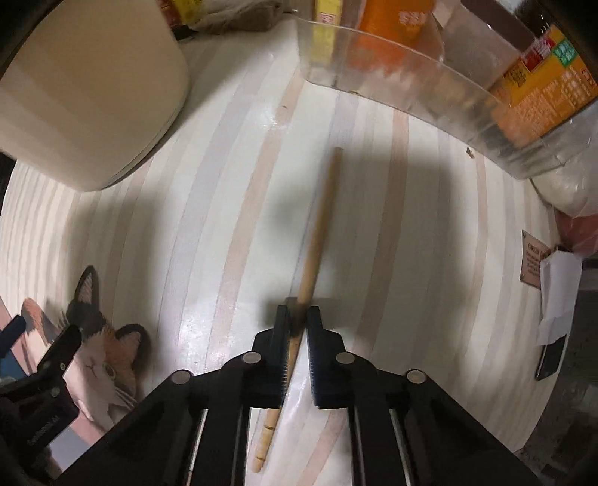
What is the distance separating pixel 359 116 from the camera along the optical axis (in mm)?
155

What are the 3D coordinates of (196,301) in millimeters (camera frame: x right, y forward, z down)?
(-67, 138, 31)

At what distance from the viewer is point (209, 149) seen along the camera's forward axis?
14.6 centimetres

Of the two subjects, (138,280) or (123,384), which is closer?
(123,384)

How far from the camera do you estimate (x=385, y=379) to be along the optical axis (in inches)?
2.73

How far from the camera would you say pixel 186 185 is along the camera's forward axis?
0.143m

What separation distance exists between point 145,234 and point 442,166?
239 millimetres

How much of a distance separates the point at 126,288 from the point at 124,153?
97 mm

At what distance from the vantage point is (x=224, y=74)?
0.152 metres

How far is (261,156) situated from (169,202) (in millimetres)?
73

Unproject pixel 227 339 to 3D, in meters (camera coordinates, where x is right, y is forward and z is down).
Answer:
(-0.047, 0.137, 0.055)

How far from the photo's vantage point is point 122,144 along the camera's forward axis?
102 millimetres

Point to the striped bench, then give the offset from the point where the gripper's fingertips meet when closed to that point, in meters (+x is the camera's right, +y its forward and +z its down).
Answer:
[209,232], offset (-0.059, 0.013, -0.051)

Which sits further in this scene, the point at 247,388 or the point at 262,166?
the point at 262,166

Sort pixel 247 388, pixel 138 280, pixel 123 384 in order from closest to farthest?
pixel 247 388
pixel 123 384
pixel 138 280

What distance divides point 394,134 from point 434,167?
0.043 metres

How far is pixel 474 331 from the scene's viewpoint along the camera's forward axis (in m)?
0.144

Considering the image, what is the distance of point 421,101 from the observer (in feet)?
0.446
